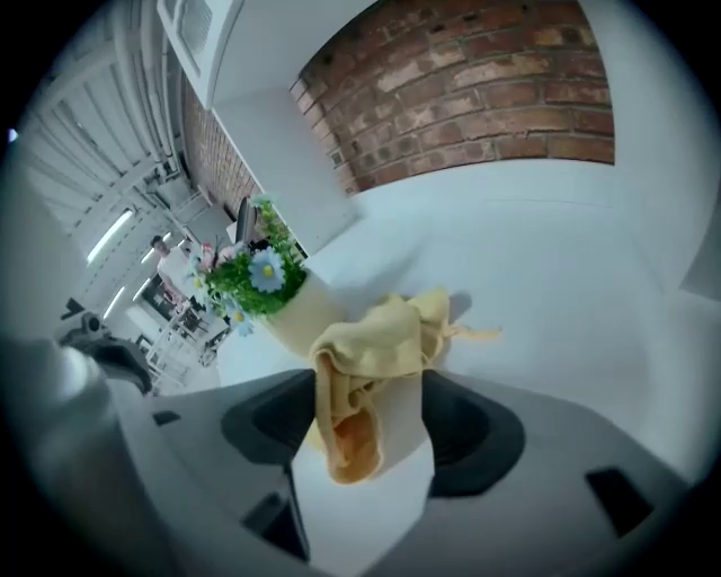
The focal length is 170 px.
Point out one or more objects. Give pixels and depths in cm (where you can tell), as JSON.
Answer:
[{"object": "cloth", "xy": [364, 383]}, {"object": "pot", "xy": [296, 318], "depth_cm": 18.3}]

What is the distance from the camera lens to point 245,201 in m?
1.166

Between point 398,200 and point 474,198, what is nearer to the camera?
point 474,198

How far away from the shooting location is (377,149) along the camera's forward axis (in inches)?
16.89

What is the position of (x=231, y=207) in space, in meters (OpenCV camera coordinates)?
(-1.603, -0.970, 1.640)

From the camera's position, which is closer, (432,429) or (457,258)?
(432,429)

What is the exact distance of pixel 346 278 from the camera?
313 millimetres

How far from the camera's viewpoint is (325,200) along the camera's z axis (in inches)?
19.38

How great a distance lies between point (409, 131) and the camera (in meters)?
0.344

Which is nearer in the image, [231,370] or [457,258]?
[457,258]

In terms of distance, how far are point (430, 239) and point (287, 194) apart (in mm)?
388

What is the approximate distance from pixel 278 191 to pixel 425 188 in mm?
380

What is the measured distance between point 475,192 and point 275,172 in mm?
491

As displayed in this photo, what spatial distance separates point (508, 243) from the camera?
19.4 centimetres

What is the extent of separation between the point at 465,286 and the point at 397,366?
13.0 centimetres

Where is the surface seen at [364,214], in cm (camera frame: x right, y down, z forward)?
(0.0, -25.2, 55.6)

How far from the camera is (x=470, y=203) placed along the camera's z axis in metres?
0.300

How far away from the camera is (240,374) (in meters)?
0.242
